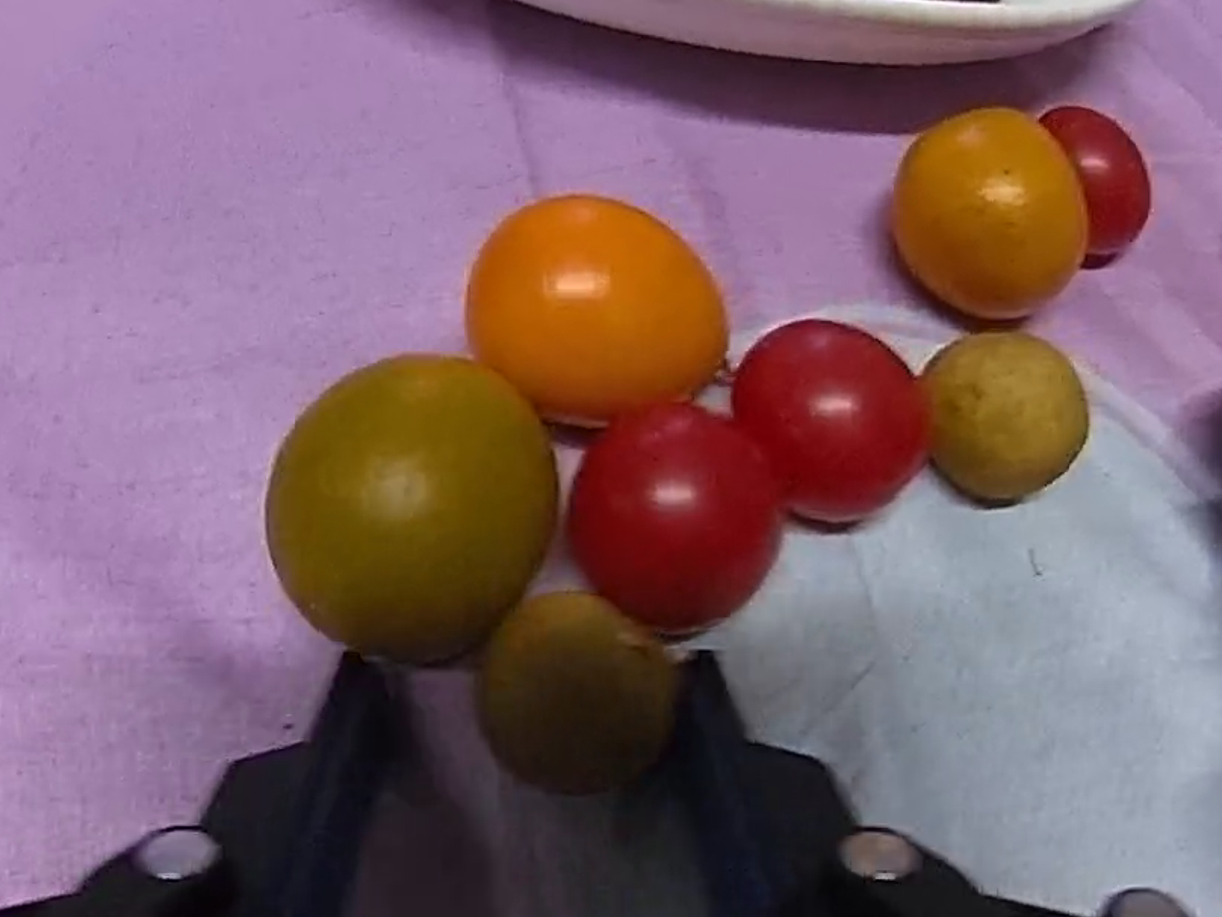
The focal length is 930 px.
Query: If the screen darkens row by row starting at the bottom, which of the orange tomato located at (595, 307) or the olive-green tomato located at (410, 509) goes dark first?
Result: the olive-green tomato
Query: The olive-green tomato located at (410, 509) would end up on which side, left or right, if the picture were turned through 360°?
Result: left
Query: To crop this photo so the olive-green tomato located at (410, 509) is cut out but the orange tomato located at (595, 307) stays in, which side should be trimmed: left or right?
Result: left
